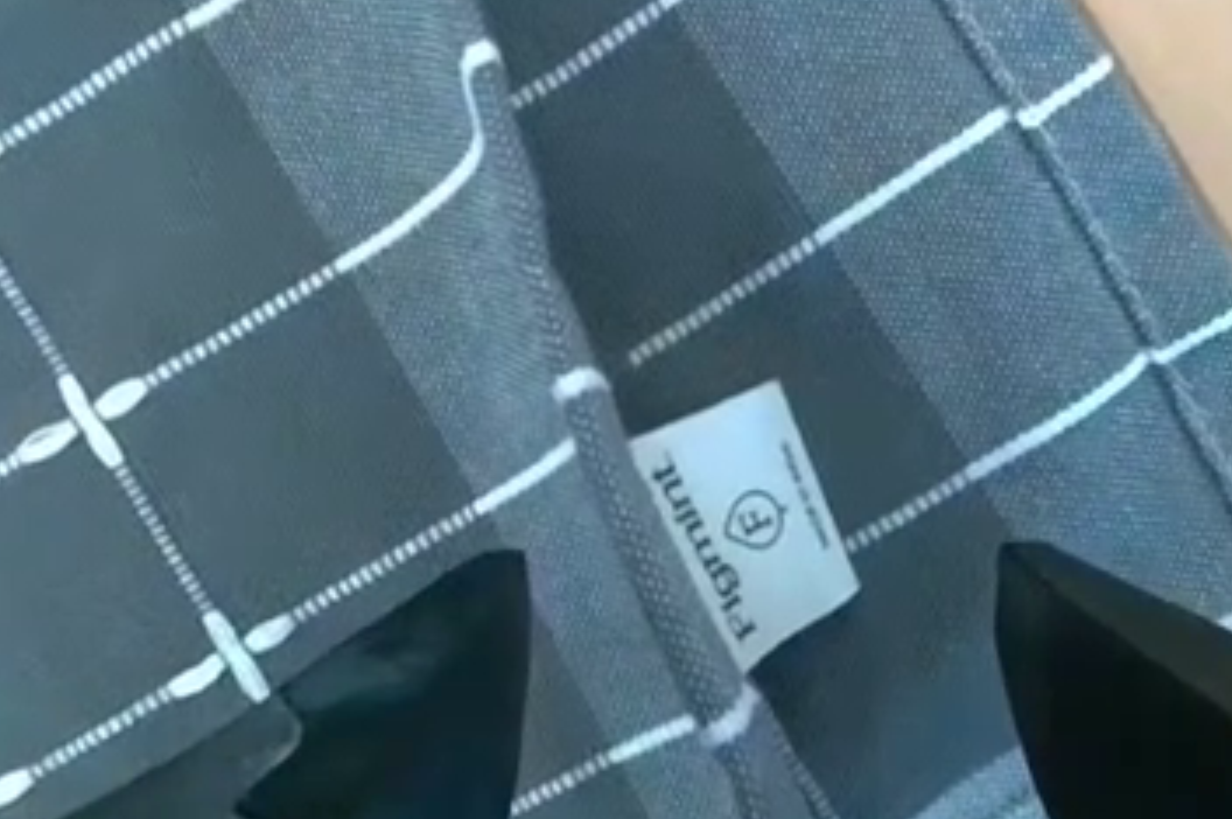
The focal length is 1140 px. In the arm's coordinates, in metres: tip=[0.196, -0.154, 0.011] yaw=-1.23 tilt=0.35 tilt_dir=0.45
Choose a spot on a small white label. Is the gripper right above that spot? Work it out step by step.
Small white label: at (740, 519)
Going straight down, the gripper lands at: (760, 587)
Error right in the image ≈ -0.002 m
Error up in the image ≈ 0.008 m
Image right, in the arm's axes = (cos(yaw), sin(yaw)) = (cos(-1.23), sin(-1.23)) = (0.334, -0.942)
Image up, in the arm's axes = (-sin(yaw), cos(yaw)) = (0.942, 0.334)
Move = error right × image right + error up × image up = -0.002 × (0.334, -0.942) + 0.008 × (0.942, 0.334) = (0.007, 0.005) m
Target = tip + move = (0.196, -0.154) + (0.007, 0.005) = (0.203, -0.149) m
Distance to move = √(0.007² + 0.005²) = 0.009 m
Lined up (within 0.02 m)? 0.009 < 0.02, so yes
